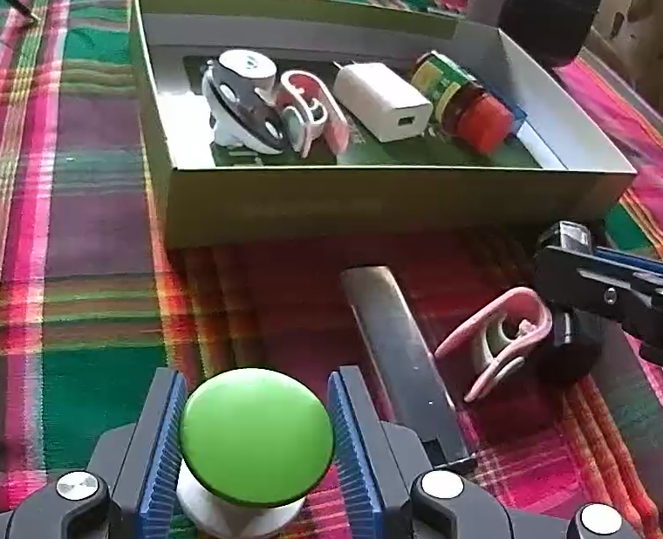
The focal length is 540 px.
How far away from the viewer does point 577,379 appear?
0.593 ft

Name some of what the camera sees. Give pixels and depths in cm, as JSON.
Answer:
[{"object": "green-capped white knob", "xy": [256, 437], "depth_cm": 10.5}, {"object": "dark flat bar", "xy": [399, 350], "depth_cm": 16.7}, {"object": "pink clip", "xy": [495, 341], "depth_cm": 17.9}]

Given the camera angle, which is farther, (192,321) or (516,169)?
(516,169)

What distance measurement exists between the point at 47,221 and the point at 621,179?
0.874 feet

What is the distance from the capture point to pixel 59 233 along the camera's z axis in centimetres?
16.6

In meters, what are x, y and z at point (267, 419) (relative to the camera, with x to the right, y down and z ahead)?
(-0.013, 0.031, 0.108)

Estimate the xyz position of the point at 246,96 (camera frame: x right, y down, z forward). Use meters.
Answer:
(-0.034, -0.071, 0.210)

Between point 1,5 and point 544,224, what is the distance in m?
0.339

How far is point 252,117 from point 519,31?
0.274m

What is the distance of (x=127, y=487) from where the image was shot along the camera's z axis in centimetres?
7.5

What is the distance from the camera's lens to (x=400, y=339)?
170mm

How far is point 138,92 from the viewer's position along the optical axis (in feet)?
0.693

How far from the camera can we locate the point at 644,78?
24.82 inches

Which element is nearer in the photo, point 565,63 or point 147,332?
point 147,332

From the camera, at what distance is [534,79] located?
31.1cm

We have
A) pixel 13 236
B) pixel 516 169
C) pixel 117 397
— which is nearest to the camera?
pixel 117 397

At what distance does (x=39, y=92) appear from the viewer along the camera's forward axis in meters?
0.209
